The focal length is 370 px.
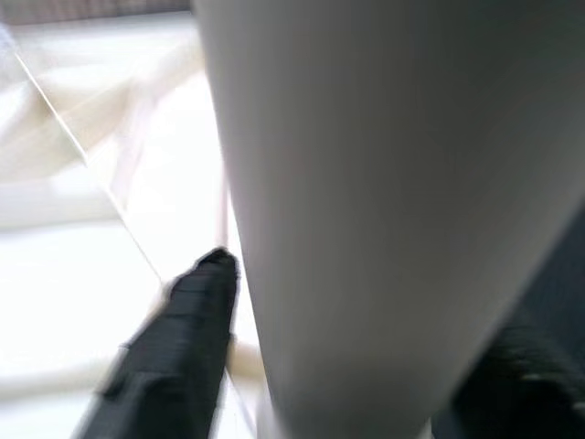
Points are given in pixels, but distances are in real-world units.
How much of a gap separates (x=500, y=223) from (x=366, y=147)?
0.021 metres

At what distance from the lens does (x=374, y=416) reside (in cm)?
6.5

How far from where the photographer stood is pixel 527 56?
41 millimetres

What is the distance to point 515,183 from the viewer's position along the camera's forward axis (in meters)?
0.047

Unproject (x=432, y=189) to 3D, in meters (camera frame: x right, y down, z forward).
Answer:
(0.018, -0.004, 0.046)

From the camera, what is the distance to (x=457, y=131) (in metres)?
0.045

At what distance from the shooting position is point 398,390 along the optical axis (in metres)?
0.061

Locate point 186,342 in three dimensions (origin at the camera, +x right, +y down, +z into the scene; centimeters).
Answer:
(-1.8, 2.1, 6.3)

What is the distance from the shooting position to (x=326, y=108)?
46mm

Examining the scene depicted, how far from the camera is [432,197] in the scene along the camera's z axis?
0.047m

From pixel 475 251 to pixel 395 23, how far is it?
0.103 feet

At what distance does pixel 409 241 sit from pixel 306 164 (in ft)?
0.057

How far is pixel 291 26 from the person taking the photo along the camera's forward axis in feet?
0.145

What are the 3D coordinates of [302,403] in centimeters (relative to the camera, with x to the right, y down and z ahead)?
(0.2, 3.5, 6.9)

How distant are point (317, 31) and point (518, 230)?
38 mm

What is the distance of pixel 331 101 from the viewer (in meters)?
0.045
